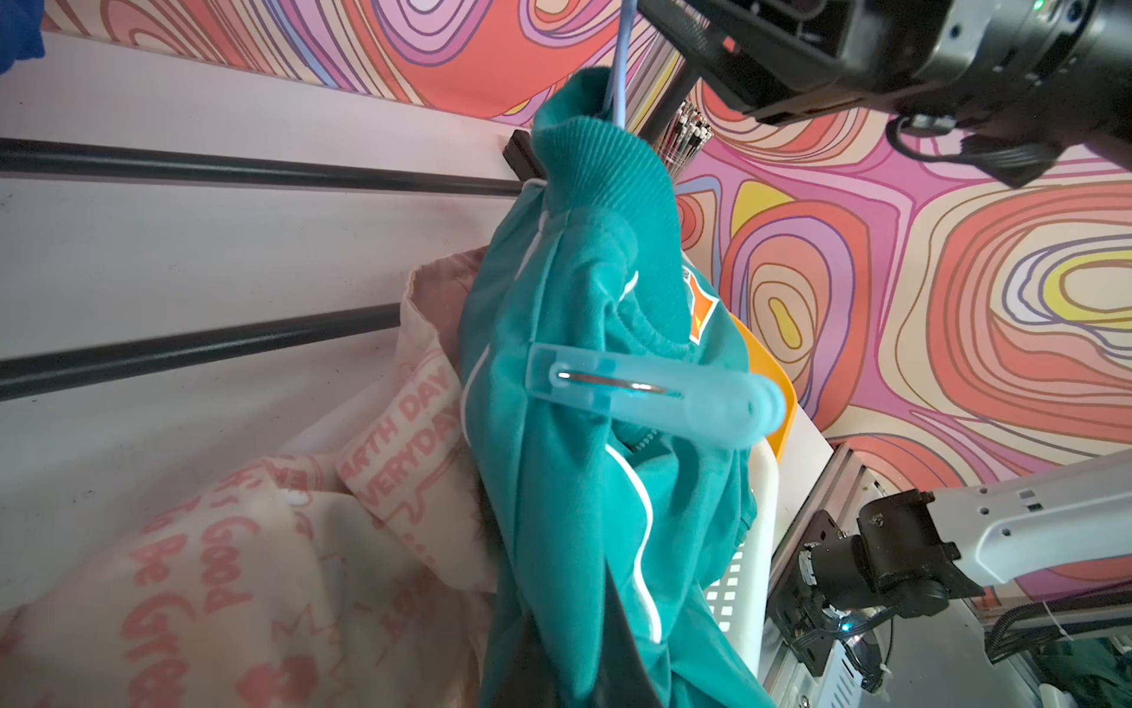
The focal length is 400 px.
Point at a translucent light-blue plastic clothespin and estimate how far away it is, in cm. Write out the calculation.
Location: (572, 372)
Endpoints: (526, 375), (784, 418)
Apparent size = √((784 − 526)² + (418 − 375)²) = 262 px
Physical size ≈ 5.4 cm
Depth = focal length × physical size ÷ apparent size = 400 × 5.4 ÷ 262 = 8.2 cm
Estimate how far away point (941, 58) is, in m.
0.13
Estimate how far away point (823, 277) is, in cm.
65.7
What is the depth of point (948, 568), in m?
0.34
